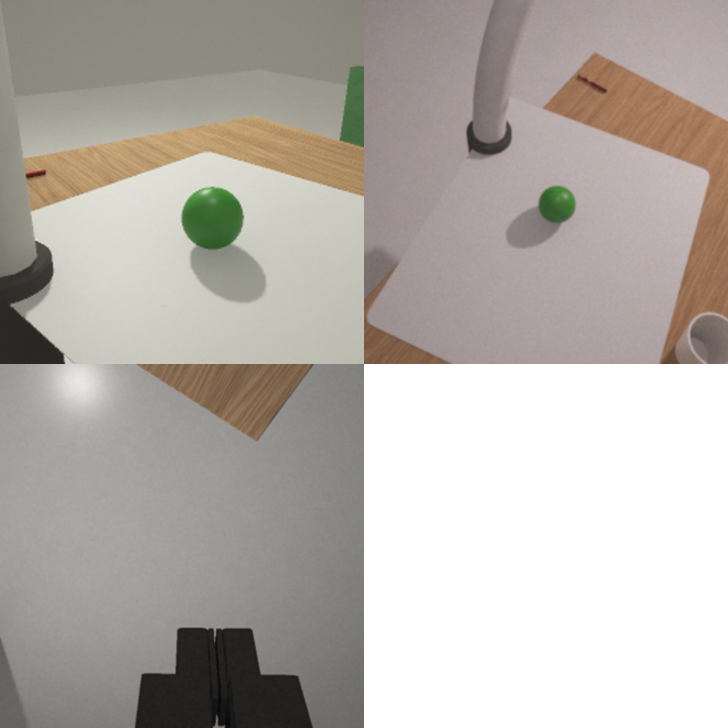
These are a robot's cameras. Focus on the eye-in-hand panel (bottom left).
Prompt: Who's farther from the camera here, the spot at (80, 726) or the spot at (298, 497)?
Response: spot at (80, 726)

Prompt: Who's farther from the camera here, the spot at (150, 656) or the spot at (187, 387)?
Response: spot at (150, 656)

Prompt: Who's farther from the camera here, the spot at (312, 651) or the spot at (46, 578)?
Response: spot at (312, 651)

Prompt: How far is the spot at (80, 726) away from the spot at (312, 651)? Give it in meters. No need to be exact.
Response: 1.6

